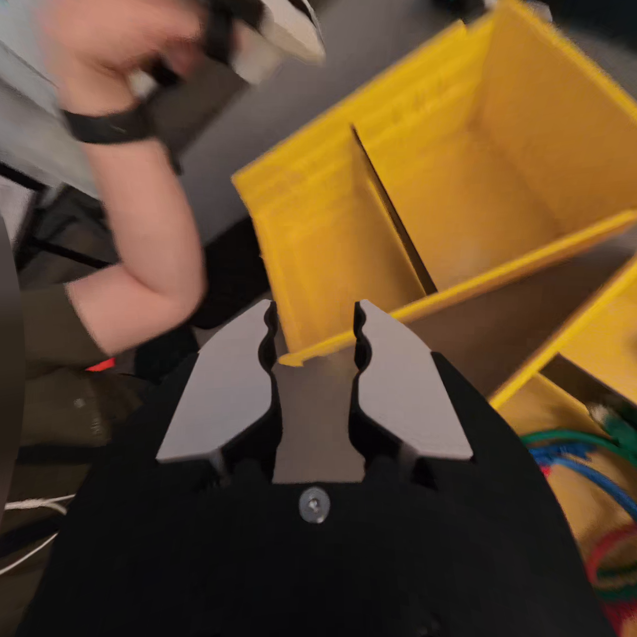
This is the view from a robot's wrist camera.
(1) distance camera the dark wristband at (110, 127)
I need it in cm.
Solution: 21.7 cm
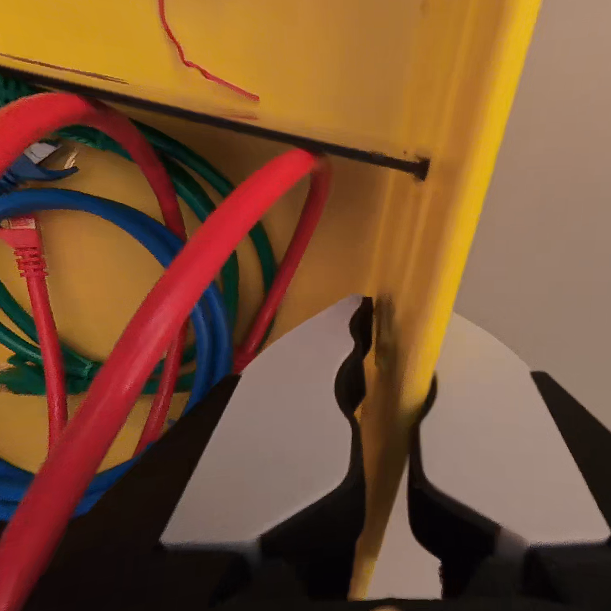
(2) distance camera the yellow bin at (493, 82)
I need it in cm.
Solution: 7.1 cm
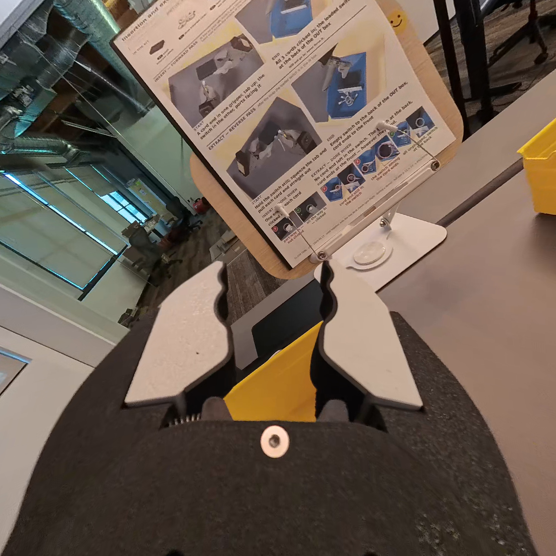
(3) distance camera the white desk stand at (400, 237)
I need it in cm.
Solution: 45.4 cm
